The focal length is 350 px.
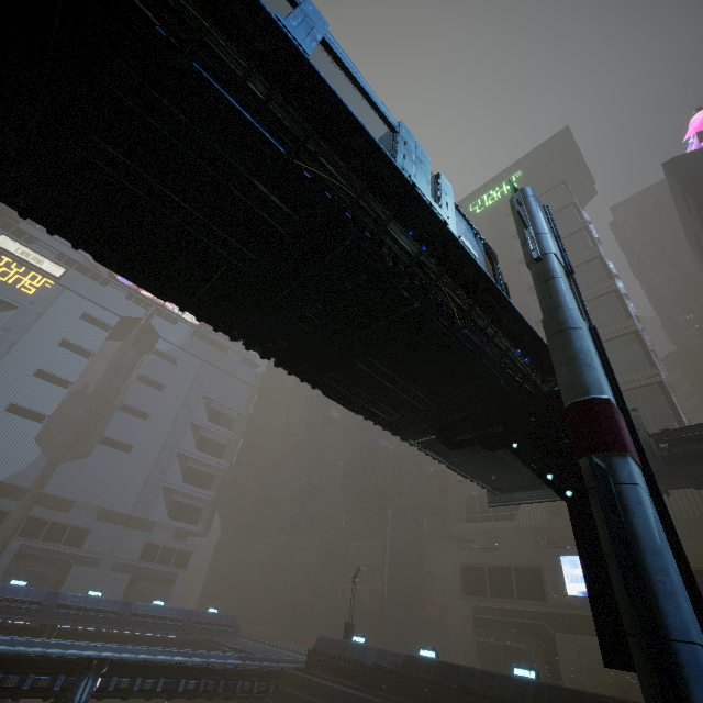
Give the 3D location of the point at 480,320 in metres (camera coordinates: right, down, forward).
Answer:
(2.72, -0.66, 7.39)

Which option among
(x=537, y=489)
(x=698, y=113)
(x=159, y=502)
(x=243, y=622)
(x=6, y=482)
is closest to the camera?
(x=537, y=489)

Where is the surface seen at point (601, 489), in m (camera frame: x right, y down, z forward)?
(3.77, 2.08, 5.30)

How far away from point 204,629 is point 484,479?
37.5m

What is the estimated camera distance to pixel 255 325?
25.7 ft

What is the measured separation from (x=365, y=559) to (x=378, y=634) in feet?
24.9

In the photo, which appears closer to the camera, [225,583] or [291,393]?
[225,583]

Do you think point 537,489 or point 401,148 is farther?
point 537,489

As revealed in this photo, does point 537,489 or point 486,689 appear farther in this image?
point 486,689

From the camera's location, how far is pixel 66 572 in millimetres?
48219

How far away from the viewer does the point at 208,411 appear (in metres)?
70.9

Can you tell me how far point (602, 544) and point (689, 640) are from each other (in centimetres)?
133

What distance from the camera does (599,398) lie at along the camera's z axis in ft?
22.0

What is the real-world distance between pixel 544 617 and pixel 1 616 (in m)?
42.2

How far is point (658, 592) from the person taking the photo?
4871mm

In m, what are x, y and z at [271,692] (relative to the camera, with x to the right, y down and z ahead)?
(-5.57, 23.86, 24.59)

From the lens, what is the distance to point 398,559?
132 ft

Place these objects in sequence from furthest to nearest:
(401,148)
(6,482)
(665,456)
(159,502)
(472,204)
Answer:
1. (472,204)
2. (159,502)
3. (6,482)
4. (665,456)
5. (401,148)

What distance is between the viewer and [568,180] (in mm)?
59719

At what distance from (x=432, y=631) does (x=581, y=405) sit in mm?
43346

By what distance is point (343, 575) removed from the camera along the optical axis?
145 ft

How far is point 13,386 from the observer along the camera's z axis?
51.3 m

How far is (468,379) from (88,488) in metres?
64.7
